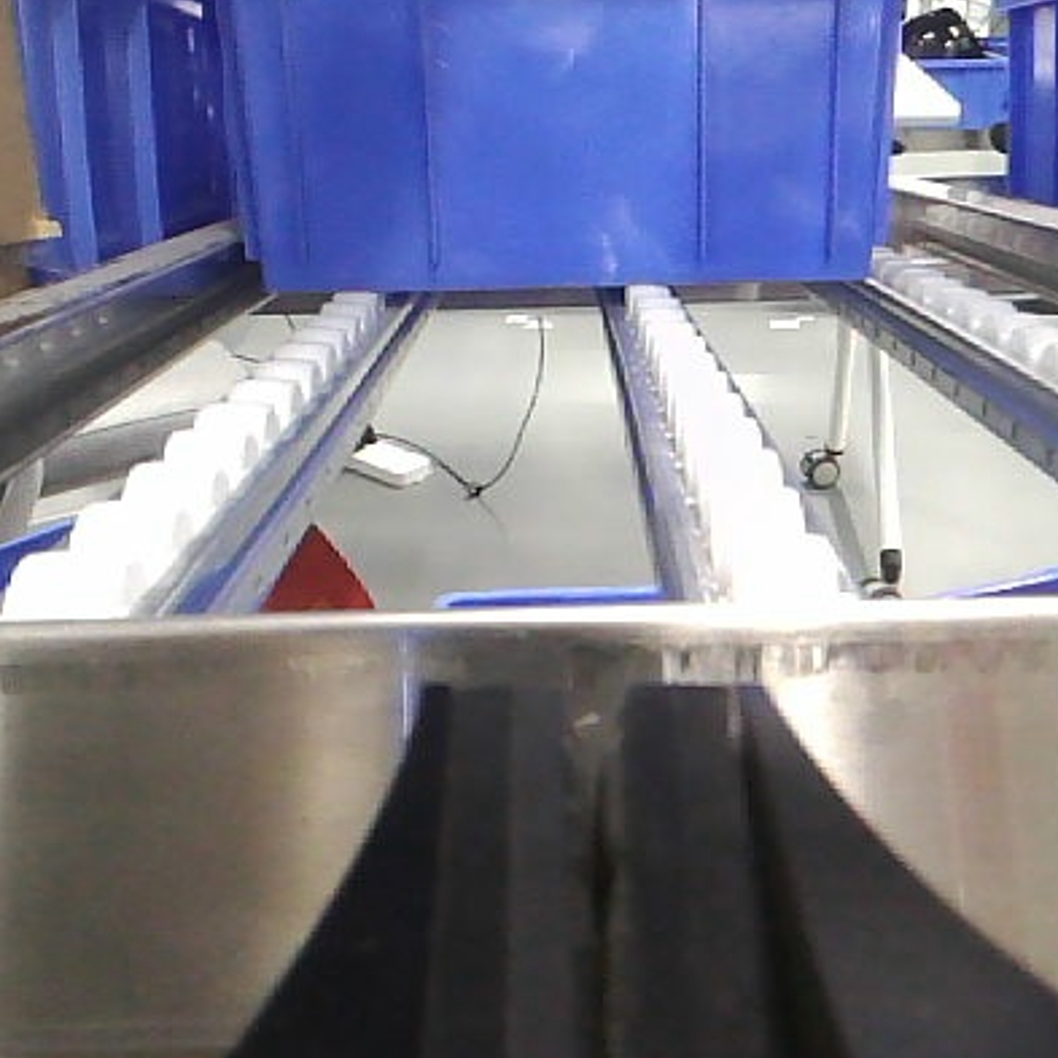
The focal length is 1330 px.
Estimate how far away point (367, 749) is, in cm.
20.2
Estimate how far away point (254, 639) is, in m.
0.199
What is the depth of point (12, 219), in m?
0.600
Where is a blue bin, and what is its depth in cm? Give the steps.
Position in the image: (569, 111)
Edges: (227, 114), (889, 101)
Size in the image = √((889 − 227)² + (114 − 101)²) = 662 px
Actual size ≈ 34.6 cm
Distance = focal length × actual size / size in the image = 1330 × 34.6 / 662 = 69.5 cm
